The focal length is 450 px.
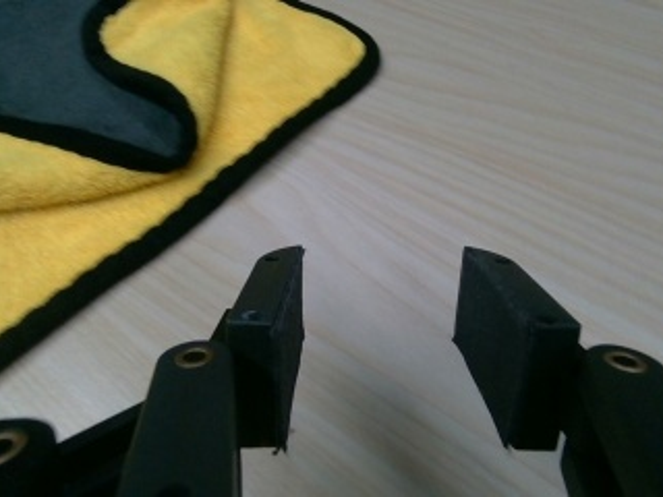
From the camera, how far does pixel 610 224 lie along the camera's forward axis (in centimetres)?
16.2

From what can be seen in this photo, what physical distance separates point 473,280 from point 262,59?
0.172 m

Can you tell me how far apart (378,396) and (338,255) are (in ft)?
0.166

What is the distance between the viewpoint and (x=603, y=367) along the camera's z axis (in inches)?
2.56

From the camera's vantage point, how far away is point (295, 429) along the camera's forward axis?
0.411 ft

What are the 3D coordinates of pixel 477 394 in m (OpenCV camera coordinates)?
(0.042, 0.042, 0.129)

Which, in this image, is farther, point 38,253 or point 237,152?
point 237,152

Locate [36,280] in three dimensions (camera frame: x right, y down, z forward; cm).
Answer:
(-10.0, 1.1, 15.2)

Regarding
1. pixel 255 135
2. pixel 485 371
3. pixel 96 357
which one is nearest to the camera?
pixel 485 371

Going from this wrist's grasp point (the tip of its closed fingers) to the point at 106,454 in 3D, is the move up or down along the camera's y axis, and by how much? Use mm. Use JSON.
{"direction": "down", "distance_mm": 20}

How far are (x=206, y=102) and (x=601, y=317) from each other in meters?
0.169

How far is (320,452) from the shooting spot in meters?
0.122

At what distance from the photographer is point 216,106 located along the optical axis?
199 millimetres

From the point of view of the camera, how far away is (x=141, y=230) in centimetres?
16.2

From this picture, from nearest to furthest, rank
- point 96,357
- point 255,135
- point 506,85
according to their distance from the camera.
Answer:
point 96,357 → point 255,135 → point 506,85

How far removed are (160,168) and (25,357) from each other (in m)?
0.077

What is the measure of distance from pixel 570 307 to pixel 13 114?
23.2 centimetres

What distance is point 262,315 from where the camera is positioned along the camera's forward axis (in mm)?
73

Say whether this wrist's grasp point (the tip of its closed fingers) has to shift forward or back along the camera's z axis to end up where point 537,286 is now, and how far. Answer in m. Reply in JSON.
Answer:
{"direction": "back", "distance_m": 0.032}

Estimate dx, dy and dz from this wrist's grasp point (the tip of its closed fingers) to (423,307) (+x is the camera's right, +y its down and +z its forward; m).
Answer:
(0.020, 0.011, 0.033)

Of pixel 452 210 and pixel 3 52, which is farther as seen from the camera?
pixel 3 52

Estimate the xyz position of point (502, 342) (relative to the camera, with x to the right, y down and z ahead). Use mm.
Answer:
(30, 17, 78)

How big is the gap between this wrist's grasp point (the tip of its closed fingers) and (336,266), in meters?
0.044

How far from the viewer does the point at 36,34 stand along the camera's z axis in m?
0.229

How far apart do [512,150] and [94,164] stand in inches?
6.43

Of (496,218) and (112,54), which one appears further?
(112,54)

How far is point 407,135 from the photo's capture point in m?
0.192
